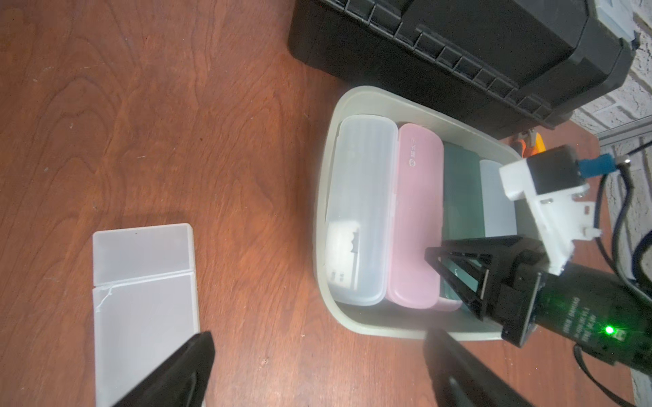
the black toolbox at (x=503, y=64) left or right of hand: right
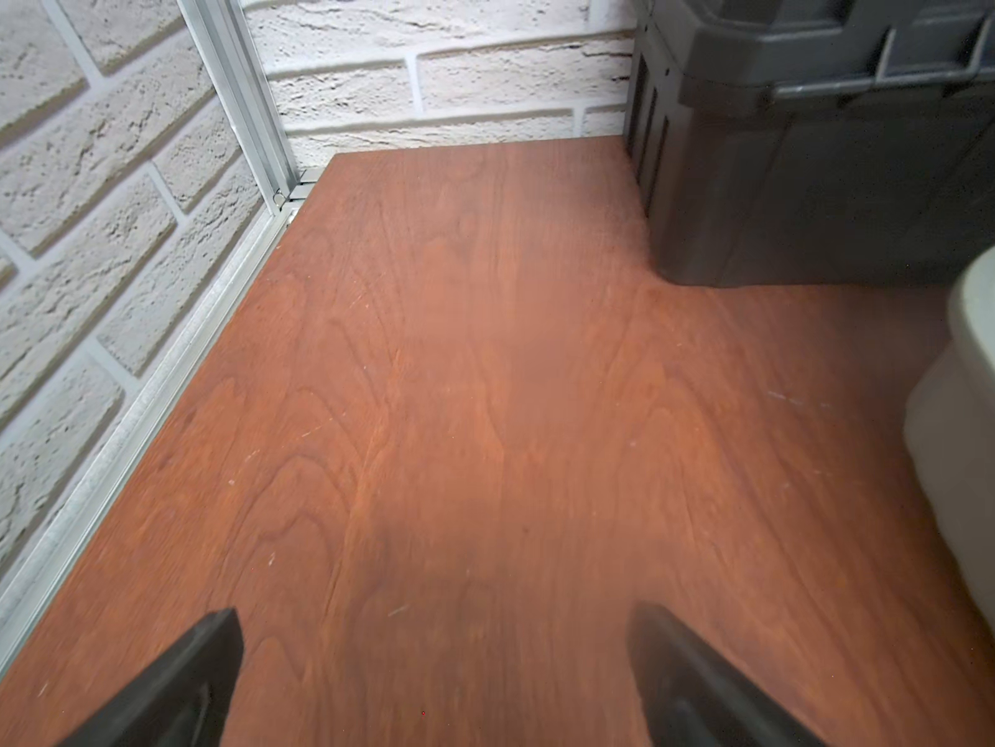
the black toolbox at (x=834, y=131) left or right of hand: right
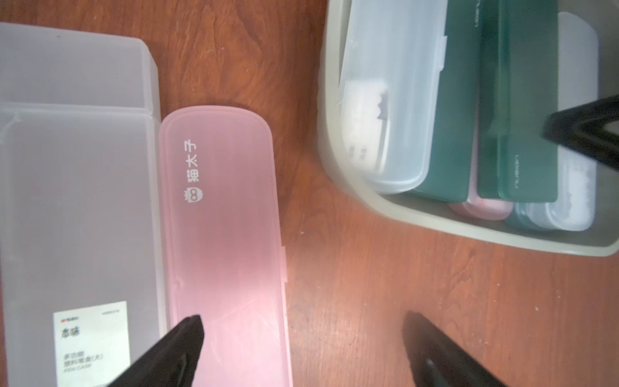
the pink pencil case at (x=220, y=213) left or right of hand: left
